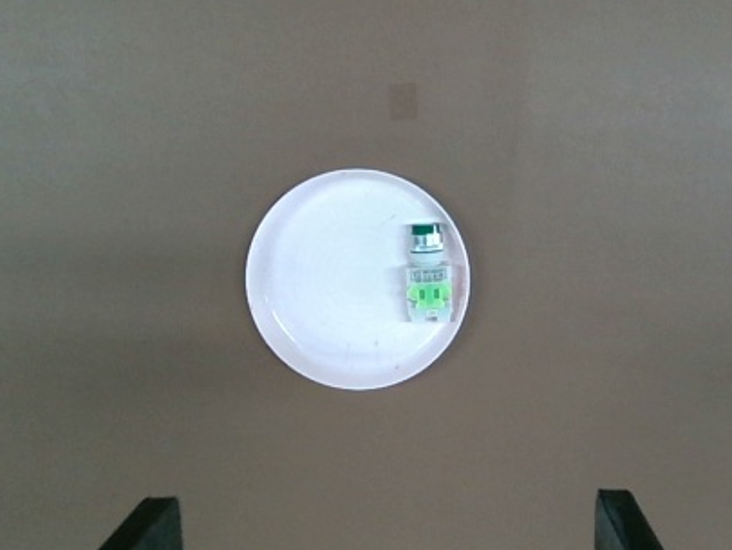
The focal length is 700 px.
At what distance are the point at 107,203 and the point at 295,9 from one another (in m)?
0.226

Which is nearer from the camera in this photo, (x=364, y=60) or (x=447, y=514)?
(x=364, y=60)

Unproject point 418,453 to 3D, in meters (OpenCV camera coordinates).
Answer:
(0.047, 0.156, 0.622)

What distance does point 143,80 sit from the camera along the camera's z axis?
592 mm

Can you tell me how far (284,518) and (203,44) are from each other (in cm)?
41.4

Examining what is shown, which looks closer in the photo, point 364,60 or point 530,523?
point 364,60

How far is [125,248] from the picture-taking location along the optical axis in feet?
2.019

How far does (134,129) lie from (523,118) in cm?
32.4

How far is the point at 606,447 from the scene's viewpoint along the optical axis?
607 mm

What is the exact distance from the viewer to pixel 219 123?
0.593 metres

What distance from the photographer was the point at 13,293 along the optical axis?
2.064ft

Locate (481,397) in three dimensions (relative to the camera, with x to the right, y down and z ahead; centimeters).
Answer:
(10.2, 10.6, 61.0)

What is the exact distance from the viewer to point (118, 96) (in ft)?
1.956

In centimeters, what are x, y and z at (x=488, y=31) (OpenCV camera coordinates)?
(10.2, -20.1, 56.3)

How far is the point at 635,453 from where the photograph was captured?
0.606 meters

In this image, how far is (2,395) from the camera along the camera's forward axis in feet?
2.112

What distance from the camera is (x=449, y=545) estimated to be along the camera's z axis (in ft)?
2.074

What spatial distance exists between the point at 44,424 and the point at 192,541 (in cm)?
16.5

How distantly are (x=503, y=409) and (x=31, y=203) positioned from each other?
1.438ft
